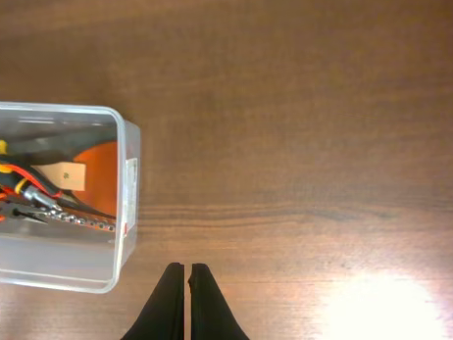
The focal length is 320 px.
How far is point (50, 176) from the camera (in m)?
0.40
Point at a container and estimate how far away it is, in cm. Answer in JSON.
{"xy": [64, 257], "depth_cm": 40.1}
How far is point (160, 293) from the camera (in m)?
0.07
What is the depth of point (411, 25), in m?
0.35
